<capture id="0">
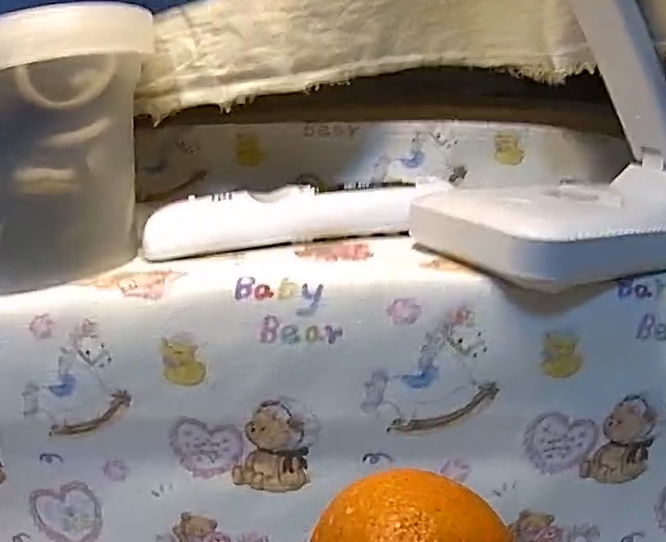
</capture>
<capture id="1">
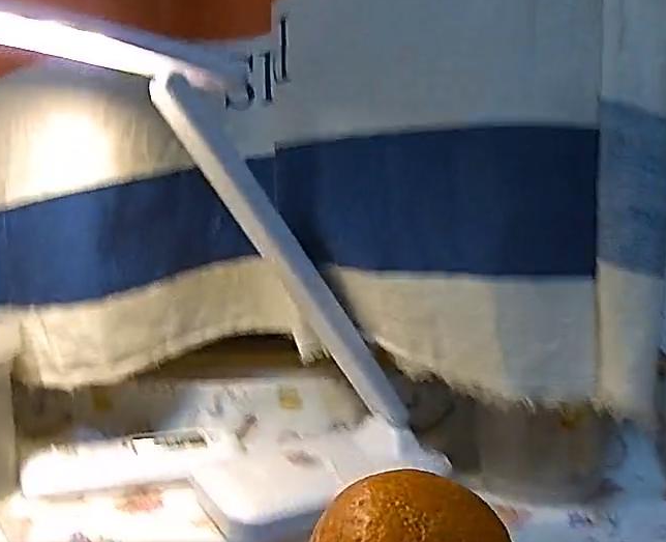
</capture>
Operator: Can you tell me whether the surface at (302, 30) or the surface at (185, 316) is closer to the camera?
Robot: the surface at (302, 30)
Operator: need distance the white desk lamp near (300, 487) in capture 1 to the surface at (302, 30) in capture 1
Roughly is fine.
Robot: 9 inches
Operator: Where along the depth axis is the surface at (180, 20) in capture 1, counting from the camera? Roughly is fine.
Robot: 14 inches
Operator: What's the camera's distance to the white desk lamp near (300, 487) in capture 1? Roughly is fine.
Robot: 12 inches
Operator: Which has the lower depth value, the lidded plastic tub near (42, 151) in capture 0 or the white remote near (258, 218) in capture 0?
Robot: the lidded plastic tub
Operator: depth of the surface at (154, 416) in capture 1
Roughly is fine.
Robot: 16 inches
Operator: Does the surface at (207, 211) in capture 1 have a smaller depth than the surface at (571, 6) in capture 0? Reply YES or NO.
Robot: NO
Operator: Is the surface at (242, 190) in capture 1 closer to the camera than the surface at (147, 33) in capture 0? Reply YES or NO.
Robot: NO
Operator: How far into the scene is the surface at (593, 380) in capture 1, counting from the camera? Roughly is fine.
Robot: 10 inches
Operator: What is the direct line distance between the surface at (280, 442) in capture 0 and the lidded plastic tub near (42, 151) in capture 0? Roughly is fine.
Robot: 6 inches
